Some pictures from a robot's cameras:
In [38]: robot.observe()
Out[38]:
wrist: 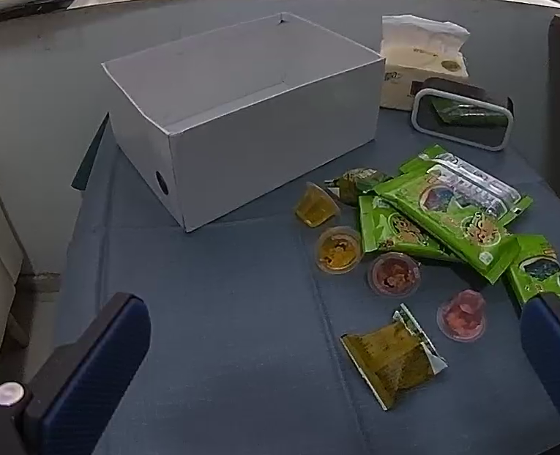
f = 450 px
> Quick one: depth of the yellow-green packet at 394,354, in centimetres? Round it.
I'd estimate 34 centimetres.
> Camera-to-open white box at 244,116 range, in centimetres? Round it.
I'd estimate 42 centimetres.
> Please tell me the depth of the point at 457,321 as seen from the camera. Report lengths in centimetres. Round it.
37 centimetres from the camera.
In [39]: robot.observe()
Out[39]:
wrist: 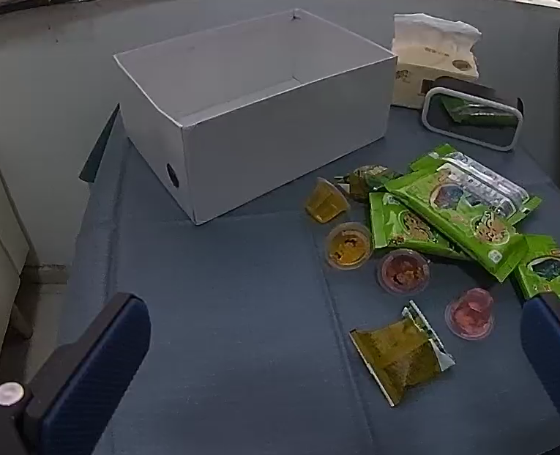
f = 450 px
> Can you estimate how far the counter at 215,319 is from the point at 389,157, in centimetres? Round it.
Straight line: 30 centimetres.
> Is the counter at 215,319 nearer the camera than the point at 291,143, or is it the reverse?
Should be the counter at 215,319.
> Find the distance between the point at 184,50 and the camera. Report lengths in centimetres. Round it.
The point at 184,50 sits about 55 centimetres away.
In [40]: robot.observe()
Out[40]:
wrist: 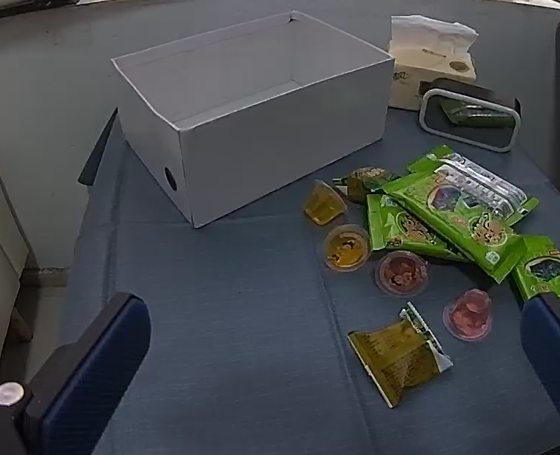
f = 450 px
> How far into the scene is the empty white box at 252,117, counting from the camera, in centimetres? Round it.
Close to 42 centimetres.
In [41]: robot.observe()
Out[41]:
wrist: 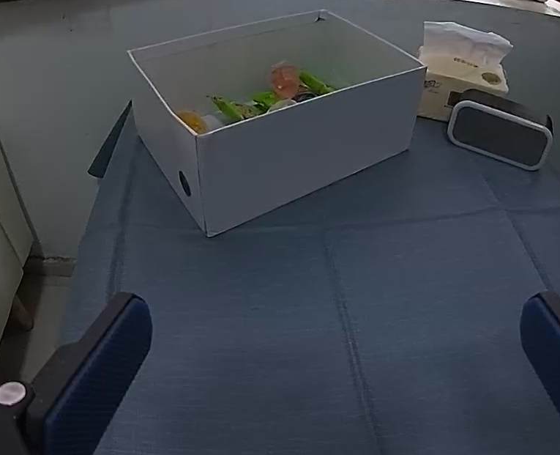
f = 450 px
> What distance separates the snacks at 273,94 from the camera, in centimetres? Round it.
Maybe 58 centimetres.
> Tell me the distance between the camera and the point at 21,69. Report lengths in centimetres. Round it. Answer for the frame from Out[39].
I'd estimate 71 centimetres.
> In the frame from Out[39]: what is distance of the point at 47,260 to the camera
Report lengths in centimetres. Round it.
I'd estimate 109 centimetres.
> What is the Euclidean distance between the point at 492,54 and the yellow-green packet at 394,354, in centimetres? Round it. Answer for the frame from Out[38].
Around 72 centimetres.
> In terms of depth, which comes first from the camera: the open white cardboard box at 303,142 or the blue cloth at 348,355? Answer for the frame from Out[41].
The closer one is the blue cloth.
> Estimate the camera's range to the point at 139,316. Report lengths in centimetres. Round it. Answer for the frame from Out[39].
Approximately 11 centimetres.
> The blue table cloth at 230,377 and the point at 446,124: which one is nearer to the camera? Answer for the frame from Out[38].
Pretty sure it's the blue table cloth at 230,377.
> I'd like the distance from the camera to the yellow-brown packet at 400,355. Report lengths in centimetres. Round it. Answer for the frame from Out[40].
34 centimetres from the camera.
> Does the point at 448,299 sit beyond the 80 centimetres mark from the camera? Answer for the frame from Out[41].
No.
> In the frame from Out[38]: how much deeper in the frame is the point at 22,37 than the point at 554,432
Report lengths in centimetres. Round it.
37 centimetres farther.
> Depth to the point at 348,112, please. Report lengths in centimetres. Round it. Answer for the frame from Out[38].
Maybe 51 centimetres.
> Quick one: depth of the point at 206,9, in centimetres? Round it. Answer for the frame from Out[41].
About 66 centimetres.
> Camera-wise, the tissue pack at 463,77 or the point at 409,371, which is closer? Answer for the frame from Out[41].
The point at 409,371 is nearer.
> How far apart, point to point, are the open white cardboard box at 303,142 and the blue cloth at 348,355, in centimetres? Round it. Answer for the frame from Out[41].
21 centimetres
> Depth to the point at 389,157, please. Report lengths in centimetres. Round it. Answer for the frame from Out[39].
55 centimetres or so.
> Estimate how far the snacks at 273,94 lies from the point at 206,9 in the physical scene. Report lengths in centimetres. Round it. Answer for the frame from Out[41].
Looks like 23 centimetres.
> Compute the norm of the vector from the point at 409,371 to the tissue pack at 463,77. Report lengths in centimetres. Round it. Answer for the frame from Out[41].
They're about 40 centimetres apart.
